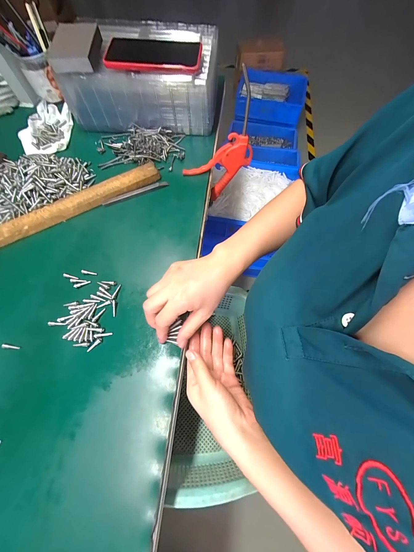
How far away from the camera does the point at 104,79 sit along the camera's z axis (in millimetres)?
398

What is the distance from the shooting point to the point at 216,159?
42.3 cm

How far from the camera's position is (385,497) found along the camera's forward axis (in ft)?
0.457

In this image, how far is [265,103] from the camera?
1.324m

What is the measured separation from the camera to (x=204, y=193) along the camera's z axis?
0.430 metres

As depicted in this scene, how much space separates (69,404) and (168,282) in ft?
0.659

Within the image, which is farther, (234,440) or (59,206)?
(59,206)

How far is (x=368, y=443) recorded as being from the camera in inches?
5.91

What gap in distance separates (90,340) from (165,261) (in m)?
0.158

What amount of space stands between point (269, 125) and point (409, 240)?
1528 mm

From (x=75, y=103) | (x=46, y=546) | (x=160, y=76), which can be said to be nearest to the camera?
(x=46, y=546)

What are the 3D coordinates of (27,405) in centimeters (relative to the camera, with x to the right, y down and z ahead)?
(-22.9, 16.5, 30.2)

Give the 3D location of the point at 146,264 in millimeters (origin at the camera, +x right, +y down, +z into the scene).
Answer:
(-97, -18, 383)

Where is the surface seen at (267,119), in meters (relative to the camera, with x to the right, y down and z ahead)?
(0.346, -0.901, 1.360)

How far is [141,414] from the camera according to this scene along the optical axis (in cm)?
29.9

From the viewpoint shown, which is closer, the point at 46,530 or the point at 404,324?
the point at 404,324

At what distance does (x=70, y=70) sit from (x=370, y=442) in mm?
594

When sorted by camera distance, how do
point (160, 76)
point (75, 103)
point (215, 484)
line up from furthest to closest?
point (75, 103), point (160, 76), point (215, 484)

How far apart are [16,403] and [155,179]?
394mm

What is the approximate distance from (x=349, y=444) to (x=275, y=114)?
1.593 meters

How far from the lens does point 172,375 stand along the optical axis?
31.3 centimetres

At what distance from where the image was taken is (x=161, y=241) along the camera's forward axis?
401mm

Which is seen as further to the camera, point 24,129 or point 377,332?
point 24,129
